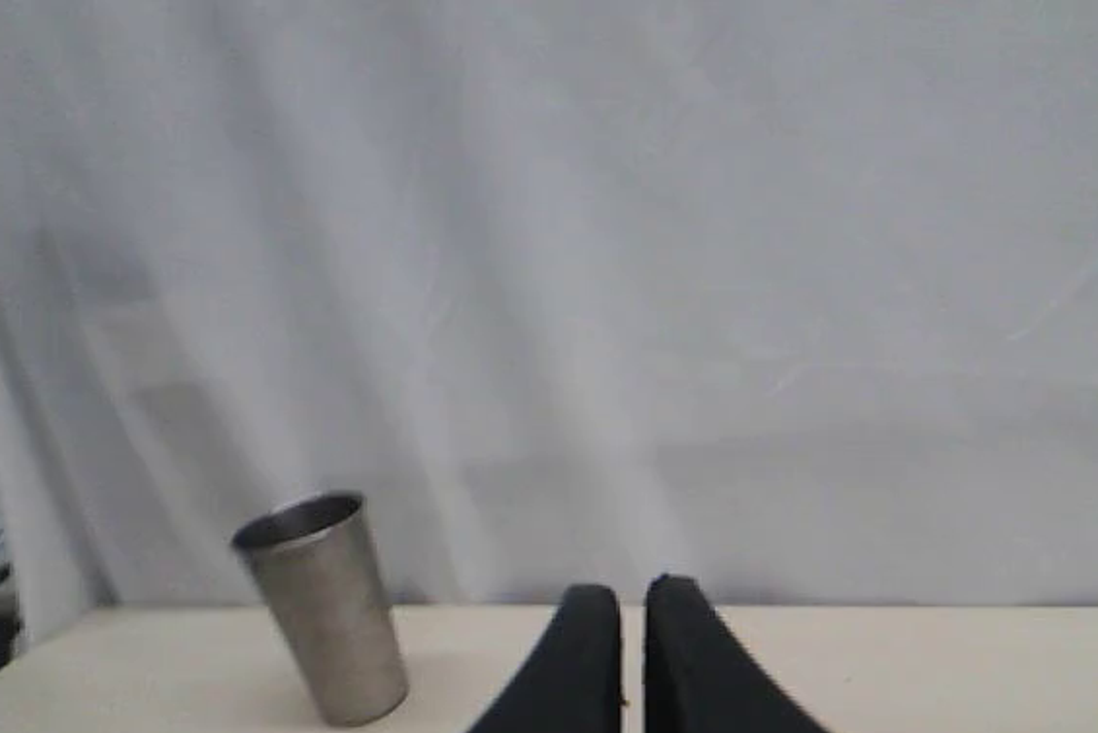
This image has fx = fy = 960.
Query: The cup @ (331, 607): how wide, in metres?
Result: 0.073 m
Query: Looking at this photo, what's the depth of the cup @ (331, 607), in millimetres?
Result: 637 mm
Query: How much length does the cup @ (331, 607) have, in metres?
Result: 0.163 m
